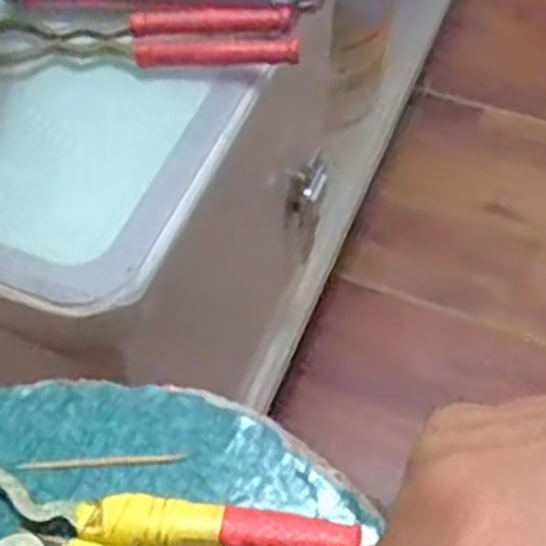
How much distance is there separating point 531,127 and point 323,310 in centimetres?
36.4

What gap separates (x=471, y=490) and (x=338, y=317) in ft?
2.25

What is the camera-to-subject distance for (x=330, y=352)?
86.7 cm

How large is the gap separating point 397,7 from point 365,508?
784 millimetres

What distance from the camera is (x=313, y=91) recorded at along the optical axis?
33.67 inches

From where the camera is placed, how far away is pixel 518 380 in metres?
0.87

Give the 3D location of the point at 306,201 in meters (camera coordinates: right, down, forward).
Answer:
(0.023, -0.050, 0.626)

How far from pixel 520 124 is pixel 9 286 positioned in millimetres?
819

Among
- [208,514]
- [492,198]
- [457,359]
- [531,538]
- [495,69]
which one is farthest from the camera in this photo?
[495,69]

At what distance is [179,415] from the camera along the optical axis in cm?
32.5

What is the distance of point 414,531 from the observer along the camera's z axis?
203 millimetres

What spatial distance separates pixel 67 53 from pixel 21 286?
0.13m

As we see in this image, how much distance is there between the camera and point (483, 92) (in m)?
1.08

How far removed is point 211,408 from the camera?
0.33 metres

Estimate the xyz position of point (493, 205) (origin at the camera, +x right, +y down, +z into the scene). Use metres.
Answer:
(0.240, -0.072, 0.977)

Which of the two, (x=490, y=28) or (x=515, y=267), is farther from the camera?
(x=490, y=28)

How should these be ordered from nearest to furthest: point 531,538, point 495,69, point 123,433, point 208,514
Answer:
point 531,538, point 208,514, point 123,433, point 495,69

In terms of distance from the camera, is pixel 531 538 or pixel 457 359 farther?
pixel 457 359

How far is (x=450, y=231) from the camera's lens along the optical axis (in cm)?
95.0

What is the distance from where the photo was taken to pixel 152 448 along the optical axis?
0.32 meters

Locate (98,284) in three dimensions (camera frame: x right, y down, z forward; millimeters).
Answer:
(-70, 5, 352)

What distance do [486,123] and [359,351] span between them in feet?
1.16
